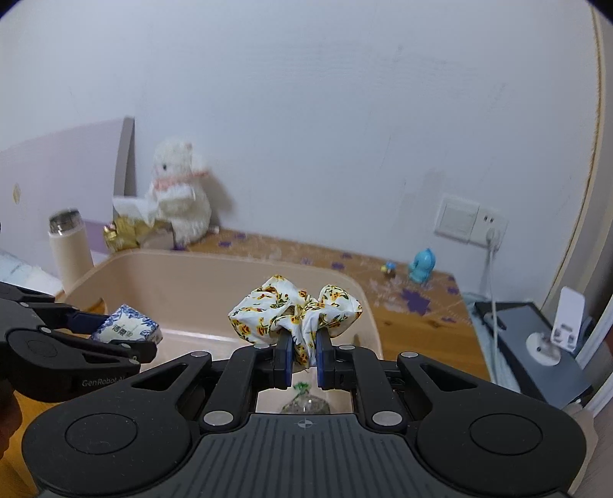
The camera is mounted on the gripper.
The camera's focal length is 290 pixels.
Please compare the point at (480,111) and the point at (490,282) and say which is nearer to the camera. the point at (480,111)
Next: depth of the point at (92,254) minus depth of the point at (294,298). approx. 54.5 cm
Tell me how far into the scene the point at (528,314) sits, measured from the camera. approx. 53.2 cm
Distance of the point at (123,245) relative to the point at (371,66)? approx. 60.8 cm
Tell me the distance between the point at (92,254) and the point at (490,282). approx. 109.9 cm
